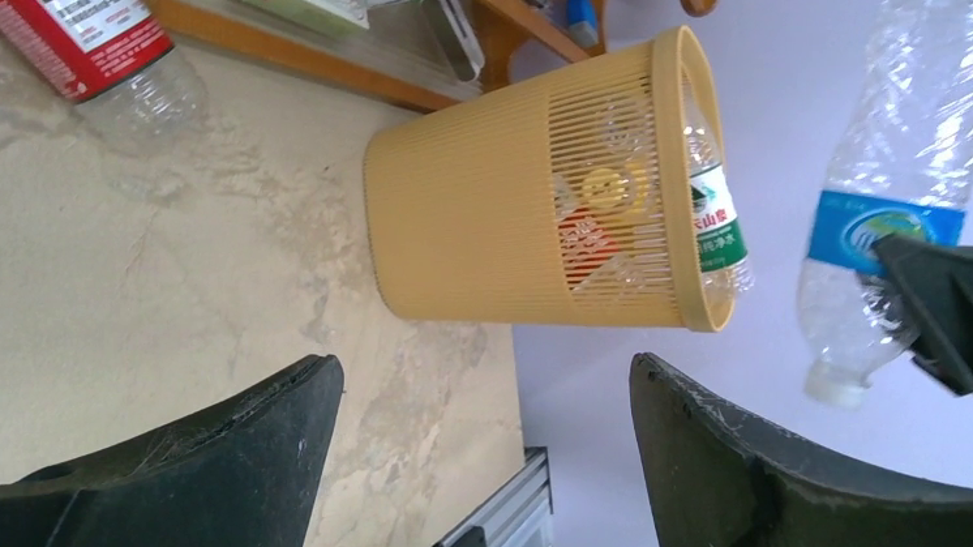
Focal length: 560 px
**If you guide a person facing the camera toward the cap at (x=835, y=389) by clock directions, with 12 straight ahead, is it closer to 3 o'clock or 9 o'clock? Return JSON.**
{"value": "9 o'clock"}

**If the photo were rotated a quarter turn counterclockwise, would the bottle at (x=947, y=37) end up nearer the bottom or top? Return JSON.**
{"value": "top"}

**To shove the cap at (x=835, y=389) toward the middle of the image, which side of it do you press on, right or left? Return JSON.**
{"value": "right"}

